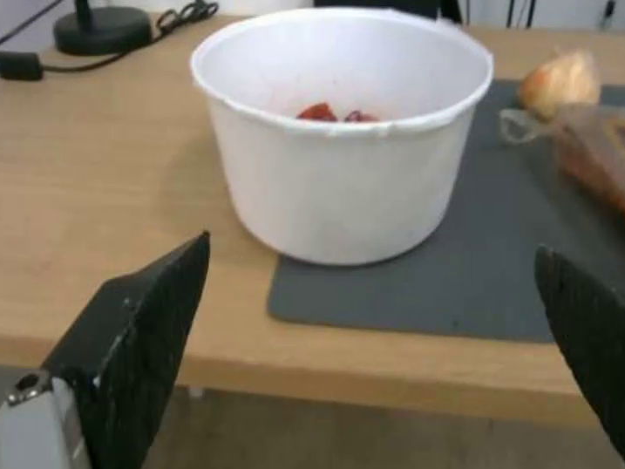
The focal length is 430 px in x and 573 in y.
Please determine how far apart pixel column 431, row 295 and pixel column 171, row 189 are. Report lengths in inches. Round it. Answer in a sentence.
The real-world distance between pixel column 431, row 295 and pixel column 171, row 189 is approximately 10 inches.

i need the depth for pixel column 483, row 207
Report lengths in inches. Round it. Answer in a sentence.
The distance from the camera to pixel column 483, row 207 is 14 inches.

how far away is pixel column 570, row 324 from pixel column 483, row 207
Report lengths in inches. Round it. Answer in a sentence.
Measured in 3D, the distance from pixel column 483, row 207 to pixel column 570, row 324 is 11 inches.

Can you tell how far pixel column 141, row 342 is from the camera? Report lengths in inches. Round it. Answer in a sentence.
The estimated depth of pixel column 141, row 342 from the camera is 4 inches.

